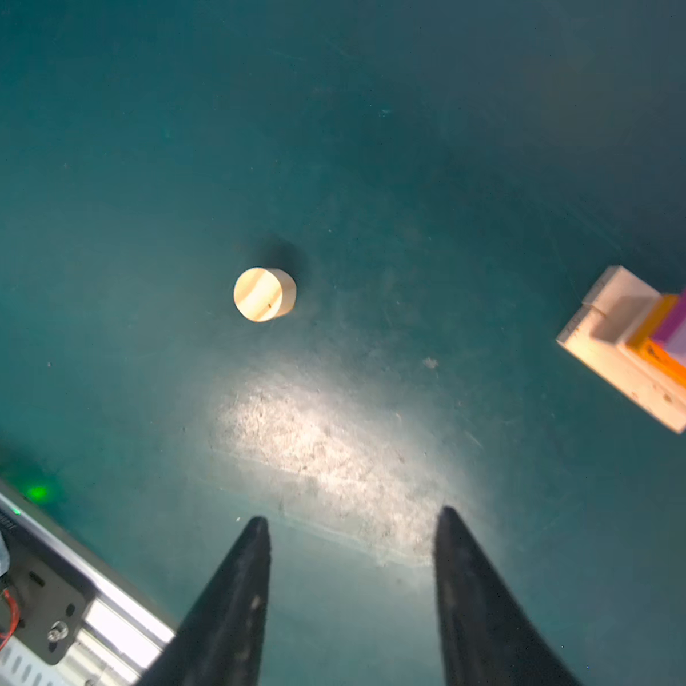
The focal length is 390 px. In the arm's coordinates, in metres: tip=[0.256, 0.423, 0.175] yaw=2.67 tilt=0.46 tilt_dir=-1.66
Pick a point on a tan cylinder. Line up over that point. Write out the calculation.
Tan cylinder: pixel (265, 291)
Going straight down, the gripper lands at: (384, 387)
Gap right in the picture ~ -0.068 m
Gap up in the picture ~ 0.057 m
Picture right, in the arm's axes = (cos(yaw), sin(yaw)) = (cos(2.67), sin(2.67)) = (-0.891, 0.454)
Picture up, in the arm's axes = (-sin(yaw), cos(yaw)) = (-0.454, -0.891)
Move = gap right * picture right + gap up * picture up = -0.068 * (-0.891, 0.454) + 0.057 * (-0.454, -0.891) = (0.035, -0.082) m
Goal = tip + move = (0.256, 0.423) + (0.035, -0.082) = (0.291, 0.341) m
Distance to move = sqrt(0.035**2 + (-0.082)**2) = 0.089 m
Lined up to begin with (within 0.02 m)? 0.089 >= 0.02, so no
